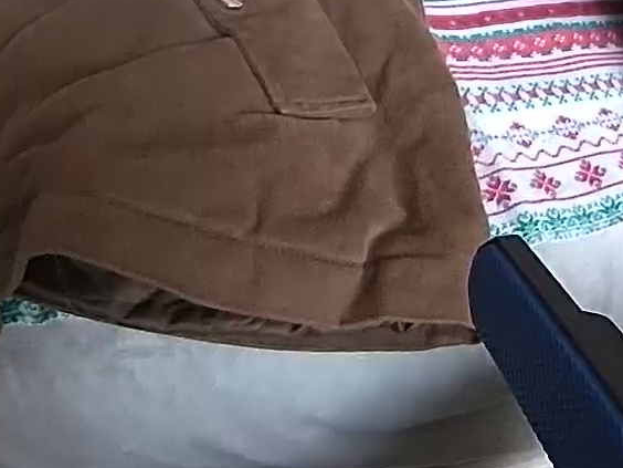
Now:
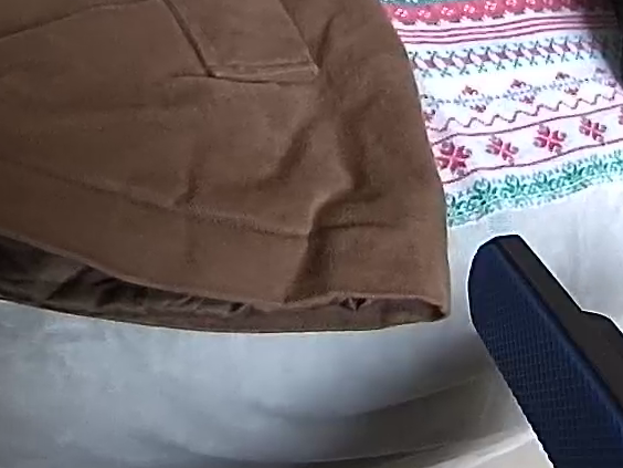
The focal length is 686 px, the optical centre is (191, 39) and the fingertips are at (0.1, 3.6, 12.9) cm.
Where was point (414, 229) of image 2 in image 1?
[459, 260]
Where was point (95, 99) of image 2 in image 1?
[171, 136]
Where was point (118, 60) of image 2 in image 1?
[191, 98]
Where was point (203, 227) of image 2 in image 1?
[268, 256]
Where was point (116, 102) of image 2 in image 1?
[190, 140]
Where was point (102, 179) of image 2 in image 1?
[177, 212]
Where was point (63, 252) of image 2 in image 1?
[141, 278]
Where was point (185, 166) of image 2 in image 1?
[252, 200]
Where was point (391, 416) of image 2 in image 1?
[432, 431]
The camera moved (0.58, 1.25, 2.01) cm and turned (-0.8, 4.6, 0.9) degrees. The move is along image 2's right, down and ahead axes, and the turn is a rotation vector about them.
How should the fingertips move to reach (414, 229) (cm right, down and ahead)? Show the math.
In image 1: (459, 260)
Lens distortion: too large to triangulate
Estimated depth ≈ 22.5 cm
Right of the camera ≈ 7.8 cm
Down from the camera ≈ 6.7 cm
From the fingertips = (right, down, depth) - fingertips = (7.8, 6.7, 22.5) - (0.1, 3.6, 12.9) = (7.7, 3.1, 9.6) cm
Would closing now pinch that exact spot? no
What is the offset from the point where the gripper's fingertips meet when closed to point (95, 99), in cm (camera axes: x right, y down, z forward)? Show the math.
In image 1: (171, 136)
Lens distortion: small
Without the rotation = (171, 136) rotated by (0.8, -4.6, -0.9) degrees = (117, 127)
Disparity in y = 127 - 99 = 28 px
Pixels from centre = 127 - 39 = 88 px
Depth = (focal length * move down - pixels from centre * move ahead) / disparity = (686 * 1.25 - 88 * 2.01) / 28 = (857.5 - 176.88) / 28 = 680.62 / 28 = 24.3 cm
Right of the camera = (x - centre x) * depth / focal length = (95 - 191) * 24.3 / 686 = -3.4 cm
Down from the camera = (y - centre y) * depth / focal length = (99 - 39) * 24.3 / 686 = 2.1 cm
From the fingertips = (right, down, depth) - fingertips = (-3.4, 2.1, 24.3) - (0.1, 3.6, 12.9) = (-3.5, -1.5, 11.4) cm
Would closing now pinch that exact spot? no
